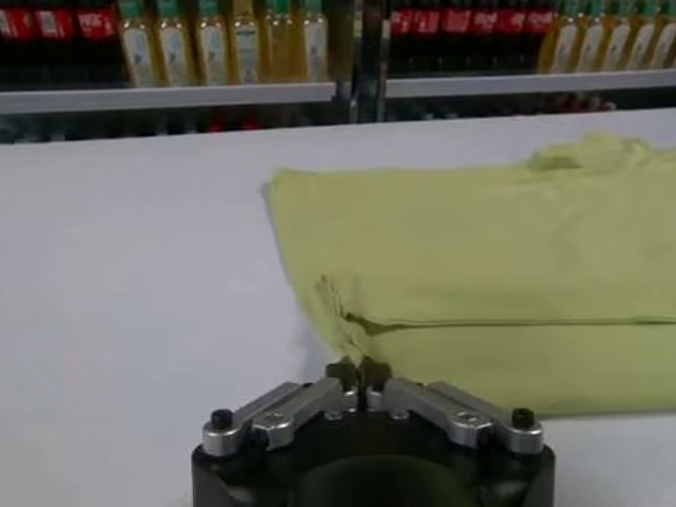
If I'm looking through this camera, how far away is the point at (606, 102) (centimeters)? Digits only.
145.3
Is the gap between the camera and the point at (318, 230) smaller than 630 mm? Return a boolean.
True
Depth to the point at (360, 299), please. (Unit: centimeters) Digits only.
28.8
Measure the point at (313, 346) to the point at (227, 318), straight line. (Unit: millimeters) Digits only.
56
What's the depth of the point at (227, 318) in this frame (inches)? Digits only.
10.6
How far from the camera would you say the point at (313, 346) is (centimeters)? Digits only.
25.4
